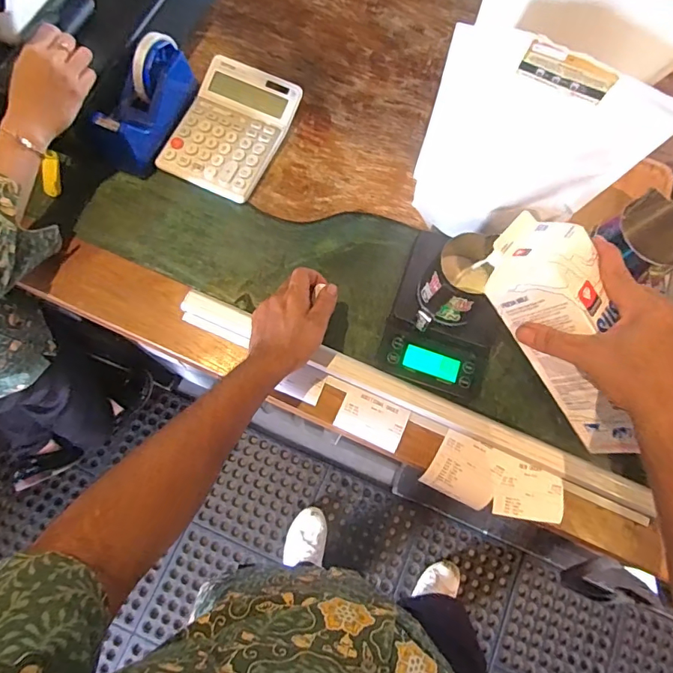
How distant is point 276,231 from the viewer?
23.93 inches

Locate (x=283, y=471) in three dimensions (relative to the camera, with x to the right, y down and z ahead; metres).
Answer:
(-0.155, 0.393, 1.351)

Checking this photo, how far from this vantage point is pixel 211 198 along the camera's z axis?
24.13 inches

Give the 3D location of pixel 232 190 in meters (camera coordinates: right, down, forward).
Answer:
(-0.137, -0.192, 0.608)

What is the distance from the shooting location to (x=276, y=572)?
0.578m

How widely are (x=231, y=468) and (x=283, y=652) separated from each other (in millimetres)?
1072

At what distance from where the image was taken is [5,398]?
0.704 meters

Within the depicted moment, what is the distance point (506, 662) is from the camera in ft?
4.102

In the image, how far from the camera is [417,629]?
1.855 ft

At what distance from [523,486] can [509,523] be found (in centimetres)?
91.3

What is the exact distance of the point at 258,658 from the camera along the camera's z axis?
0.308 meters

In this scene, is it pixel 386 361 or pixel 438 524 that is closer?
pixel 386 361

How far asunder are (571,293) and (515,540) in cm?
117.4

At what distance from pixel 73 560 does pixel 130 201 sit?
0.449m

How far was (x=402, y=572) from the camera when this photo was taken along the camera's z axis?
1.300 meters

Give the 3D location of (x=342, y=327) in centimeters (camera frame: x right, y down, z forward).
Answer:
(0.8, -1.1, 57.3)

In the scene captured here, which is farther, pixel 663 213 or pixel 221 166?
pixel 221 166

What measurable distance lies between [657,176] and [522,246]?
0.361 metres

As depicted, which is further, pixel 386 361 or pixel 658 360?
pixel 386 361

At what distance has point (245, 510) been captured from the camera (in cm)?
131.5

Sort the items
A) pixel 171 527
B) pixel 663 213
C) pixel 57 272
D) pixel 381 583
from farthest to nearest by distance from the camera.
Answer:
pixel 381 583, pixel 57 272, pixel 663 213, pixel 171 527

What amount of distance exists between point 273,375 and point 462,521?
1.083m

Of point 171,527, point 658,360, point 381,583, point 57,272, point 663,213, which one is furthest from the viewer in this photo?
point 381,583
